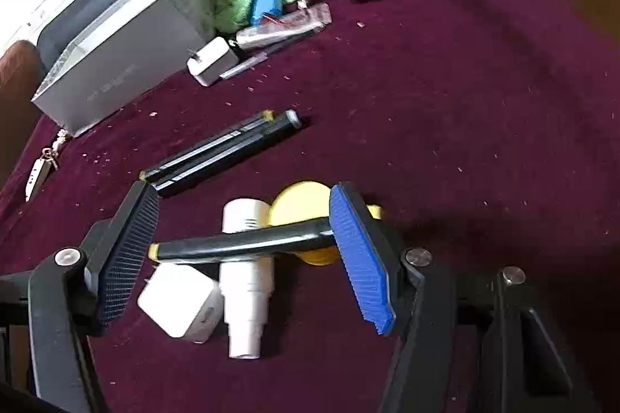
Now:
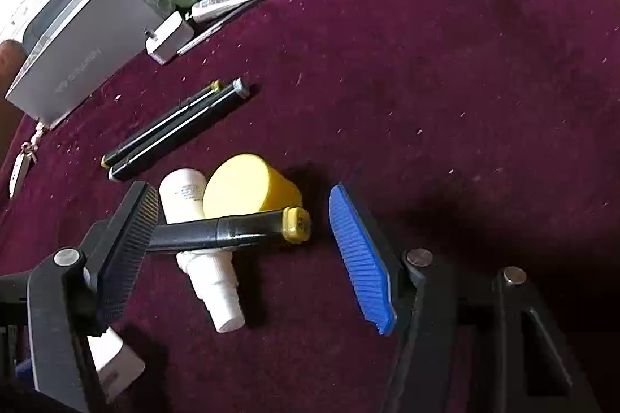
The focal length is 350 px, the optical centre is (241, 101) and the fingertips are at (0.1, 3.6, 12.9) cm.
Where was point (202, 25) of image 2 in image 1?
[247, 52]
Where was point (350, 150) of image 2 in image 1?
[402, 181]
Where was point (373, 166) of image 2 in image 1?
[422, 196]
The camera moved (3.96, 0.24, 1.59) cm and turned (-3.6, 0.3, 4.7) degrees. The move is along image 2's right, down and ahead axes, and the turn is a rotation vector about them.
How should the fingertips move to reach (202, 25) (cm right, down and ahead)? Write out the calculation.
Match in image 1: (247, 52)
Lens distortion: small
Corrected for the turn = (247, 52) rotated by (3.6, -0.3, -4.7) degrees = (240, 29)
Shift in x = 240 - 202 = 38 px
Pixels from centre = 240 - 241 = -1 px
Depth = (focal length · move right - pixels from centre · move ahead) / shift = (350 · 3.96 - (-1) · 1.59) / 38 = (1386 - (-1.59)) / 38 = 1387.59 / 38 = 36.5 cm
Right of the camera ≈ -4.2 cm
Down from the camera ≈ -8.2 cm
Offset = (right, down, depth) - fingertips = (-4.2, -8.2, 36.5) - (0.1, 3.6, 12.9) = (-4.3, -11.8, 23.6) cm
Between the fingers? no
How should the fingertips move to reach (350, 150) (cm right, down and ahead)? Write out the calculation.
Match in image 1: (402, 181)
Lens distortion: too large to triangulate
Estimated depth ≈ 17.2 cm
Right of the camera ≈ 5.6 cm
Down from the camera ≈ 2.5 cm
Offset = (right, down, depth) - fingertips = (5.6, 2.5, 17.2) - (0.1, 3.6, 12.9) = (5.5, -1.1, 4.3) cm
Between the fingers? no
